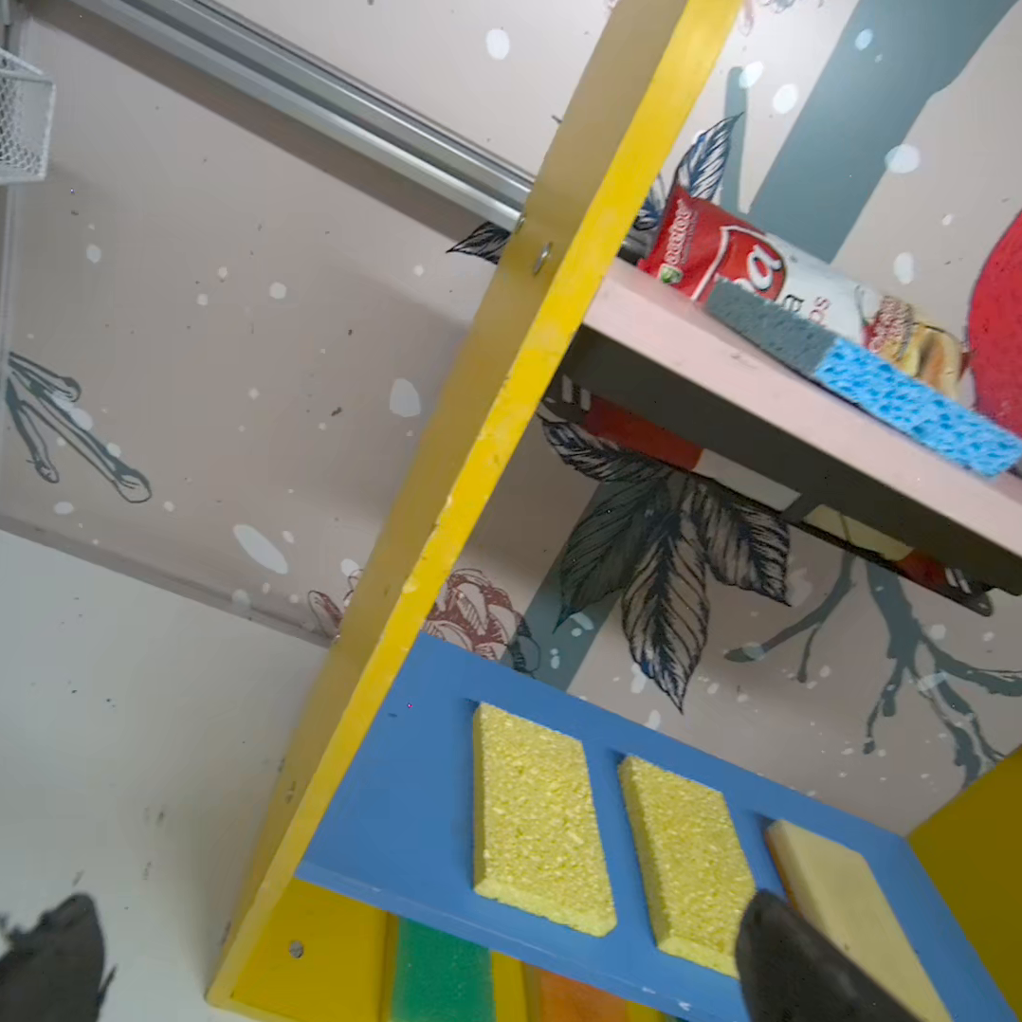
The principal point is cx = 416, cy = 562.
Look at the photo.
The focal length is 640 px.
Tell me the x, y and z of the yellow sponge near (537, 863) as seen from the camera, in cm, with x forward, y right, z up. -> 33.9, 6.4, -15.3
